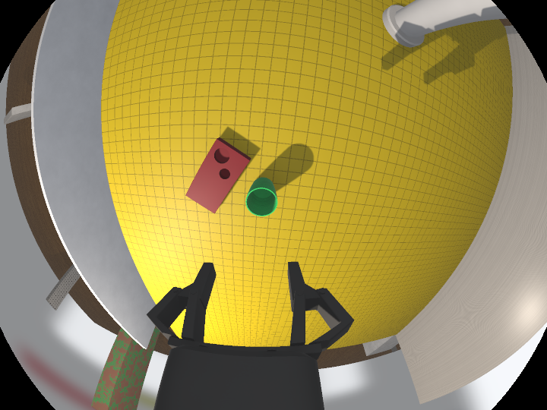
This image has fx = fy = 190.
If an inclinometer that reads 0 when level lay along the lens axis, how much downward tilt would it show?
63 deg

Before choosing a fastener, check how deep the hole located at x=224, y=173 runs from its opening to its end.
1.2 centimetres

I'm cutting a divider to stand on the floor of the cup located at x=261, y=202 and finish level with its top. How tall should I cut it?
5.4 centimetres

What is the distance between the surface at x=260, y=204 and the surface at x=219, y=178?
8.1 centimetres

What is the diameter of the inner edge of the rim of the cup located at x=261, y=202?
4.3 centimetres

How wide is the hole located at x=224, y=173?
1.8 centimetres

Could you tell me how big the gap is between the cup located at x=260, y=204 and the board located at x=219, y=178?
2.4 centimetres

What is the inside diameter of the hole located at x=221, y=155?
2.5 centimetres

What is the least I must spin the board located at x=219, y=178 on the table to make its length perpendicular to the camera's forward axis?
54 deg

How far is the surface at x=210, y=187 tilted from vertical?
90 deg

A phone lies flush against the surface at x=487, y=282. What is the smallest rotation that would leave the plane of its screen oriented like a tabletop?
90 deg

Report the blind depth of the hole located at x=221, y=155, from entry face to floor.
0.9 centimetres

